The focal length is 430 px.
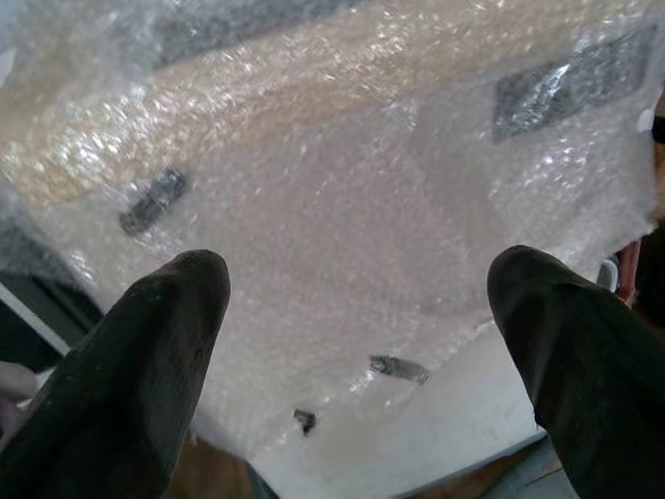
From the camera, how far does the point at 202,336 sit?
85 mm

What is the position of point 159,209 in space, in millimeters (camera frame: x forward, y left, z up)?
(274, 115, 24)

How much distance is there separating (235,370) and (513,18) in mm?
333

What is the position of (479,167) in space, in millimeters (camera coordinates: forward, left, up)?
(316, -107, 59)

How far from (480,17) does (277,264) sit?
0.212 m

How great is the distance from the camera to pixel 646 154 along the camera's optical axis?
361 millimetres

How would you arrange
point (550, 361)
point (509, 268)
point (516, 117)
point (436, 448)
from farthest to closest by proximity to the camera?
point (436, 448) > point (516, 117) > point (509, 268) > point (550, 361)

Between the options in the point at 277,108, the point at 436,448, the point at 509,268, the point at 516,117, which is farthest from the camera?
the point at 436,448

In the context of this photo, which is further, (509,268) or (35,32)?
(35,32)

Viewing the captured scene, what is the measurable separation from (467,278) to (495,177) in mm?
89

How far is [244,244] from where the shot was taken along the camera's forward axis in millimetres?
299

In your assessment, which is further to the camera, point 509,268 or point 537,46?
point 537,46

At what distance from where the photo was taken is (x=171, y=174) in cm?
26.4

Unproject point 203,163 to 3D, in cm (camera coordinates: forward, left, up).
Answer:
(26.5, 8.4, 5.2)

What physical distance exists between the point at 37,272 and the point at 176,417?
30.4 centimetres

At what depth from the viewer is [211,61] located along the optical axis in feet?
0.804

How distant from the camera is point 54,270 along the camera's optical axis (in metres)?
0.301

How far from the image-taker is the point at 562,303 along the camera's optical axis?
0.074 m

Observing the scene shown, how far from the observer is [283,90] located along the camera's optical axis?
10.05 inches

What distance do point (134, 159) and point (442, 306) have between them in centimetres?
26.3

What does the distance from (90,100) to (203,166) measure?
0.071m

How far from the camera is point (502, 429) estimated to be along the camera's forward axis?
28.43 inches
